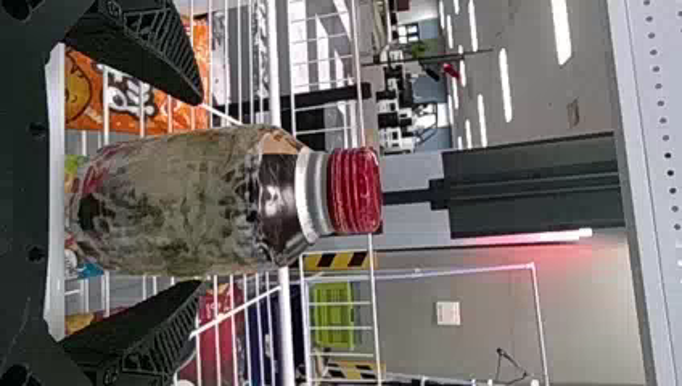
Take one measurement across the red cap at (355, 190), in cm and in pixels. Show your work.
True span ≈ 3.5 cm
Edges: (355, 150), (355, 234)
Apparent span = 234 − 150 = 84 px
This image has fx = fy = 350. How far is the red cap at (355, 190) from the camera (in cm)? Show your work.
Distance = focal length × true span ÷ apparent span = 350 × 3.5 ÷ 84 = 14.6 cm
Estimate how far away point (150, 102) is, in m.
0.378
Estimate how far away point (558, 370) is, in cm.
173.7
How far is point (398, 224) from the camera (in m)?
1.954
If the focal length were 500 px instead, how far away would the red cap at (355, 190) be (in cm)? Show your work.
Distance = focal length × true span ÷ apparent span = 500 × 3.5 ÷ 84 = 20.8 cm
